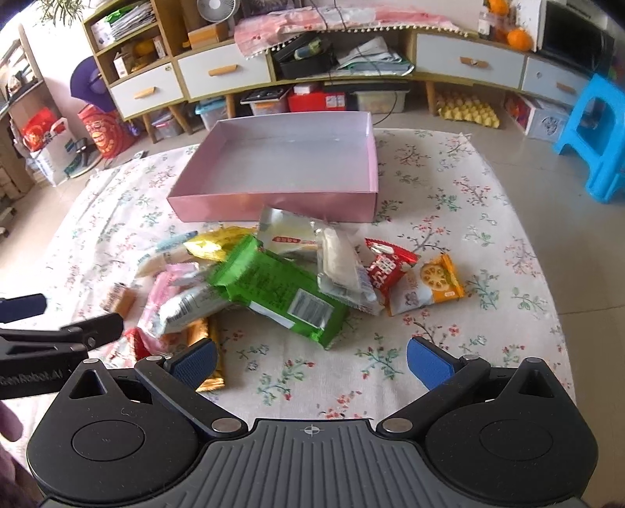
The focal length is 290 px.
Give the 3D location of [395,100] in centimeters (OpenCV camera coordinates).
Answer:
(32.7, -67.9, 99.3)

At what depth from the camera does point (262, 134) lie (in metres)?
0.44

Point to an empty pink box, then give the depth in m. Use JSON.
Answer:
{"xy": [274, 205], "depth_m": 0.312}

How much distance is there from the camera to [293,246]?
11.27 inches

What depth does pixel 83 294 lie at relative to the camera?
0.31m

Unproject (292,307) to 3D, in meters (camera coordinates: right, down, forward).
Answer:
(-0.016, 0.028, 0.218)

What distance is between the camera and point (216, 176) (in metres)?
0.40

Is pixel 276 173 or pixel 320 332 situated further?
pixel 276 173

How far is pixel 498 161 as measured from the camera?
84.7 centimetres

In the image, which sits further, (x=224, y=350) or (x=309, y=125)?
(x=309, y=125)

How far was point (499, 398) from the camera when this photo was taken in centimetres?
5.9

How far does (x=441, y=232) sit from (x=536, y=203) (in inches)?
29.32

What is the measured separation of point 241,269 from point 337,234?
0.328 feet

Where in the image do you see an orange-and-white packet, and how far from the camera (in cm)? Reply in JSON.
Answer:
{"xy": [430, 287], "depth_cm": 25.0}

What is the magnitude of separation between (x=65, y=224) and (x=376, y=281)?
1.889ft

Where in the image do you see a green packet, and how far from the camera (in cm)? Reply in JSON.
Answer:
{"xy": [277, 291], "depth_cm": 21.8}

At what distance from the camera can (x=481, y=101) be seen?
1056 mm

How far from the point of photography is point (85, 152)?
4.022ft

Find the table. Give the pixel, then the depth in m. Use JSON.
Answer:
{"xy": [488, 219], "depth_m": 0.304}

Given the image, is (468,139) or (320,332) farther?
(468,139)

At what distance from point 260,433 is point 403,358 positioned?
202 mm
